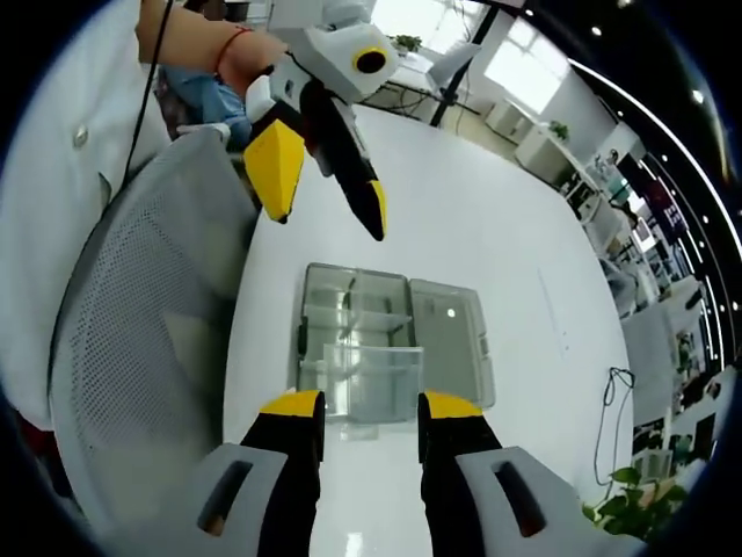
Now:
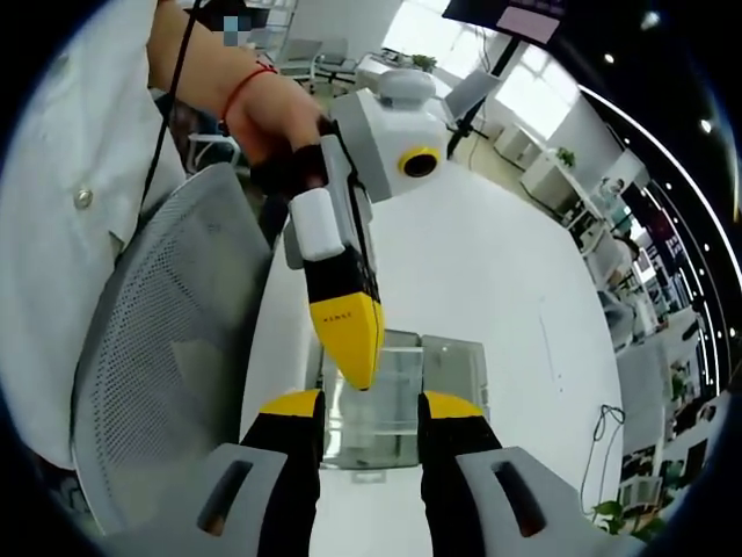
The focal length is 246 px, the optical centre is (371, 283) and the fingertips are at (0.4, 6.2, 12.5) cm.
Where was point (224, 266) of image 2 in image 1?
[209, 227]
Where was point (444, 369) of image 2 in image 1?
[438, 317]
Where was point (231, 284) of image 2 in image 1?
[216, 250]
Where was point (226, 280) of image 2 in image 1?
[211, 245]
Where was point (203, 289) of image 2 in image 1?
[188, 251]
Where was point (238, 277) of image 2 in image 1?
[223, 240]
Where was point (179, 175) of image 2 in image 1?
[164, 139]
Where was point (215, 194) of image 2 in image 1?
[200, 155]
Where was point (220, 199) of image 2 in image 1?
[205, 160]
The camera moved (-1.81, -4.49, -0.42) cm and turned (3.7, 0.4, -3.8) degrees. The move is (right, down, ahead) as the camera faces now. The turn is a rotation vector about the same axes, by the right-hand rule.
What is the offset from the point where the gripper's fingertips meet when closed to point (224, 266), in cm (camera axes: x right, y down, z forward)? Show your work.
Same point in image 1: (209, 227)
Lens distortion: too large to triangulate
Depth ≈ 24.5 cm
Right of the camera ≈ -16.9 cm
Down from the camera ≈ -2.0 cm
From the fingertips = (right, down, depth) - fingertips = (-16.9, -2.0, 24.5) - (0.4, 6.2, 12.5) = (-17.3, -8.2, 12.0) cm
If I closed now, would that point be between the fingertips? no
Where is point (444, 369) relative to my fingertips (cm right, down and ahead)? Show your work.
Same point in image 1: (438, 317)
Lens distortion: too large to triangulate
Depth ≈ 30.1 cm
Right of the camera ≈ 9.6 cm
Down from the camera ≈ 11.3 cm
From the fingertips = (right, down, depth) - fingertips = (9.6, 11.3, 30.1) - (0.4, 6.2, 12.5) = (9.2, 5.1, 17.6) cm
If I closed now, would that point be between the fingertips? no
